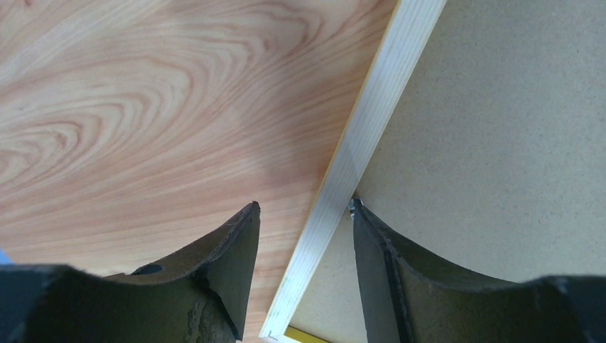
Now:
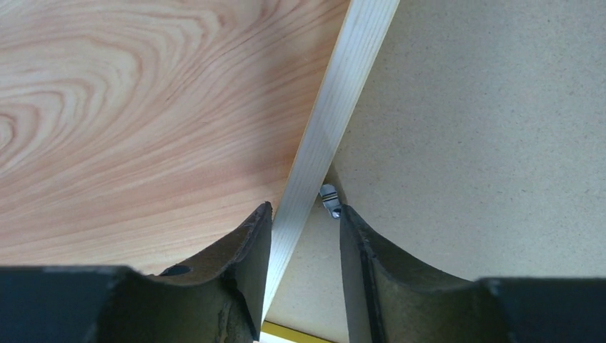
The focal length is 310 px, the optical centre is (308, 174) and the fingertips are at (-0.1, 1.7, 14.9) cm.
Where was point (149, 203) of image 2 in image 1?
[189, 206]
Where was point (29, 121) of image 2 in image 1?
[93, 128]
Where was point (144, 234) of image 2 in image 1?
[182, 235]
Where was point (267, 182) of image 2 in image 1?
[299, 193]
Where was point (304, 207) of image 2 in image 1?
[333, 218]
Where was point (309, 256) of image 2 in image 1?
[336, 266]
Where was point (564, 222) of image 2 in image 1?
[596, 247]
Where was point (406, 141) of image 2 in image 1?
[434, 160]
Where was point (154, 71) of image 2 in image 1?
[203, 88]
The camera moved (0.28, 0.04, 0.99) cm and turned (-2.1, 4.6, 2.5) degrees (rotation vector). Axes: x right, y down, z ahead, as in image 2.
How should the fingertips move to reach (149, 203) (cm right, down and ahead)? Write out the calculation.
Match in image 1: (189, 206)
Lens distortion: small, but the point shifts too little to triangulate reliably
Depth ≈ 17.7 cm
Right of the camera = (x - centre x) * depth / focal length = (149 - 308) * 17.7 / 310 = -9.1 cm
Down from the camera = (y - centre y) * depth / focal length = (203 - 174) * 17.7 / 310 = 1.7 cm
Offset = (right, down, depth) - fingertips = (-9.1, 1.7, 17.7) - (-0.1, 1.7, 14.9) = (-9.0, 0.0, 2.8) cm
Between the fingers? no
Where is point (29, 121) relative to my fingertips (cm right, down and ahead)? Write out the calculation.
Match in image 1: (93, 128)
Lens distortion: small
Corrected for the turn = (93, 128) rotated by (2.1, -4.6, -2.5) degrees = (50, 124)
Parallax in x = 50 - 29 = 21 px
Pixels from centre = 50 - 308 = -258 px
Depth = (focal length * move right - pixels from centre * move ahead) / parallax = (310 * 0.28 - (-258) * 0.99) / 21 = (86.8 - (-255.42)) / 21 = 342.22 / 21 = 16.3 cm
Right of the camera ≈ -14.9 cm
Down from the camera ≈ -2.9 cm
Offset = (right, down, depth) - fingertips = (-14.9, -2.9, 16.3) - (-0.1, 1.7, 14.9) = (-14.8, -4.6, 1.4) cm
Between the fingers? no
